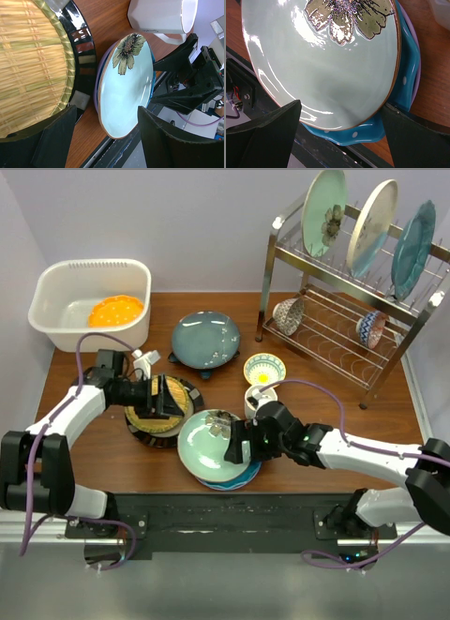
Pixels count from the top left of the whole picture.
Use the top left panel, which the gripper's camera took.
the woven plate at (28, 63) along-axis offset from the gripper tips (cm) ... 3.2
the woven plate at (28, 63) left-right relation to gripper ... left
